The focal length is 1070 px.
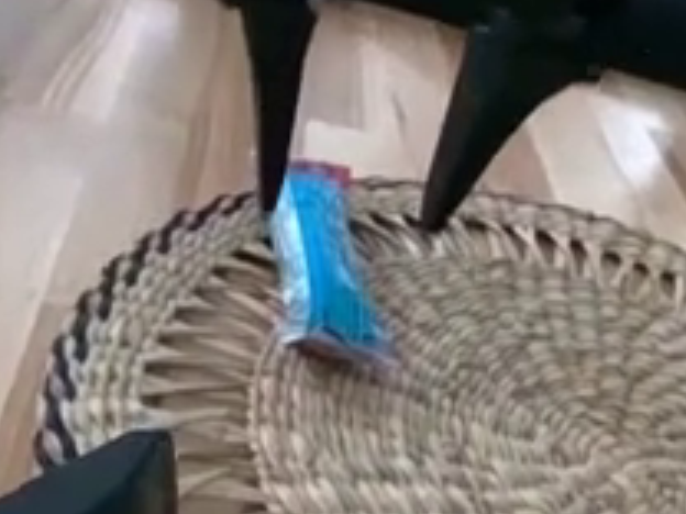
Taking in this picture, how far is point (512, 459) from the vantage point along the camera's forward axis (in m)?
0.346

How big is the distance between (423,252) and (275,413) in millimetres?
132

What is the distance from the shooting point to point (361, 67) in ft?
2.049

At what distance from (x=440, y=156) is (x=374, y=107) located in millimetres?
236

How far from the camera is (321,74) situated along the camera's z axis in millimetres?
599

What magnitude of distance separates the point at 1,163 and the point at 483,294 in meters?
0.196

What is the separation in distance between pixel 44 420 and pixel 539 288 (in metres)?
0.219

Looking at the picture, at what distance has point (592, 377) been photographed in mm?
399

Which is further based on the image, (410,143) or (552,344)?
(410,143)

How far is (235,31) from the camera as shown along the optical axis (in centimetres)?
61.7

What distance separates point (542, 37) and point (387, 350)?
0.120 meters

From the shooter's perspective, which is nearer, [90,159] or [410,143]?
[90,159]

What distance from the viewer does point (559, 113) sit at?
0.654 meters

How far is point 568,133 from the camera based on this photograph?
0.630m

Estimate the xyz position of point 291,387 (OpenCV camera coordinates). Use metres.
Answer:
(-0.016, 0.042, 0.347)

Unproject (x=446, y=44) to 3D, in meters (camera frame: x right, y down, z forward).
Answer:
(0.069, -0.138, 0.702)

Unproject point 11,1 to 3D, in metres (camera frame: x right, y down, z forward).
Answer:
(-0.166, -0.129, 0.568)

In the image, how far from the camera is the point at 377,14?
2.341ft

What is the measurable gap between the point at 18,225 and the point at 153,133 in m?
0.104

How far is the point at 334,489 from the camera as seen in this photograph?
12.30 inches
